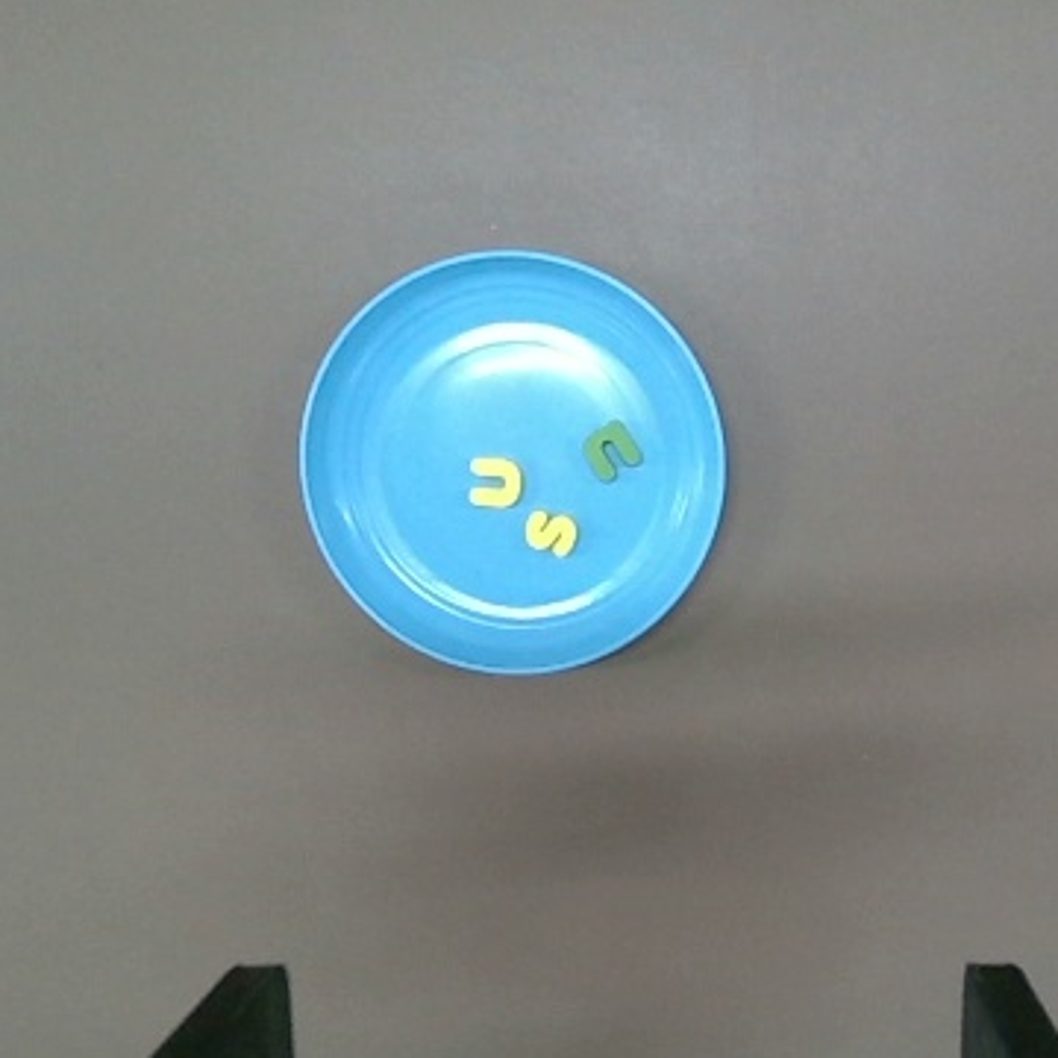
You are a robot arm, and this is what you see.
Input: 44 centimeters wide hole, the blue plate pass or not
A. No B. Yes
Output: B
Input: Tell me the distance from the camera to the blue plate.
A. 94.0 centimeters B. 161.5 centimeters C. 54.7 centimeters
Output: C
